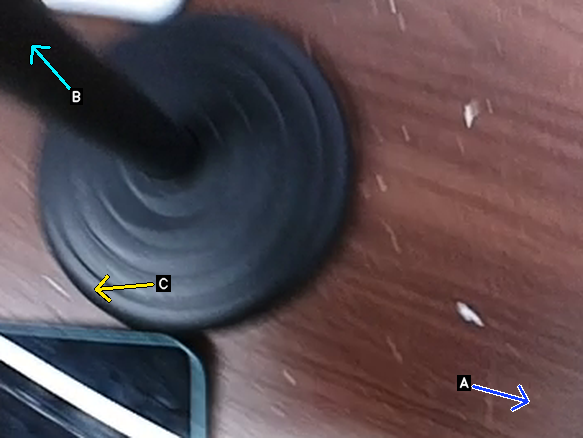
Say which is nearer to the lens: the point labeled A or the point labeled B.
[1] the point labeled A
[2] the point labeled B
2
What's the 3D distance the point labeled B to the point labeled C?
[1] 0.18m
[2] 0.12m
2
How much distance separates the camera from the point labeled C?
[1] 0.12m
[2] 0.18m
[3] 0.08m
2
